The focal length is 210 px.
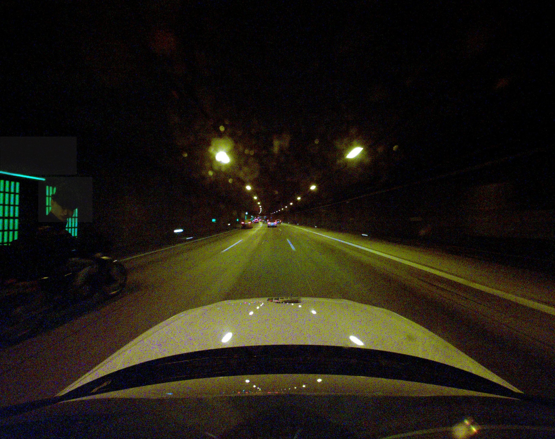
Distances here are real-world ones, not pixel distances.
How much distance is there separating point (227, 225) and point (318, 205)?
1616cm

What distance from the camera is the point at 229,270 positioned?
6.22 metres

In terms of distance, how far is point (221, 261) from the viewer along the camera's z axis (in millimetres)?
7579

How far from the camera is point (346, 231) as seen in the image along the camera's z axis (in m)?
22.5

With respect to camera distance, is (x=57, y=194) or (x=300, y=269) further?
(x=57, y=194)

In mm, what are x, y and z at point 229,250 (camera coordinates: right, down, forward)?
(-2564, 1563, 10172)

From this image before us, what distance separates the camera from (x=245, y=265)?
680 centimetres

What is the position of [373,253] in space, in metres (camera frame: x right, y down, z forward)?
(3.96, 1.46, 8.88)

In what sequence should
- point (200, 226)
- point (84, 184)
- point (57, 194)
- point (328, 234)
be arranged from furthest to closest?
point (200, 226)
point (328, 234)
point (84, 184)
point (57, 194)

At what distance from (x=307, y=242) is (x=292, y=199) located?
2358 centimetres

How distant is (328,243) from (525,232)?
7.83 metres

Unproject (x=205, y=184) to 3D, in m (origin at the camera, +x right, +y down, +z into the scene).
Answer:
(-7.70, -3.38, 20.94)

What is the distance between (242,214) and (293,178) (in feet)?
132

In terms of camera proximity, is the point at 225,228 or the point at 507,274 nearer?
the point at 507,274

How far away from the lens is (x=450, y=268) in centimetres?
604

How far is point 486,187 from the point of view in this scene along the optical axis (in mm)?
8224

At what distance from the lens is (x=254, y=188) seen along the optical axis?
80.0 feet

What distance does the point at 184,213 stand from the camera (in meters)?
17.7

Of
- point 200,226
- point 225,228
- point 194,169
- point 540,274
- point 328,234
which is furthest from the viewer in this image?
point 225,228

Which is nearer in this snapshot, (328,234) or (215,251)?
(215,251)

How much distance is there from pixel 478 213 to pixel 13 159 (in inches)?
637

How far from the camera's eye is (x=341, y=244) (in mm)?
11872

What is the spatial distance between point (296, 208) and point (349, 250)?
2177 inches
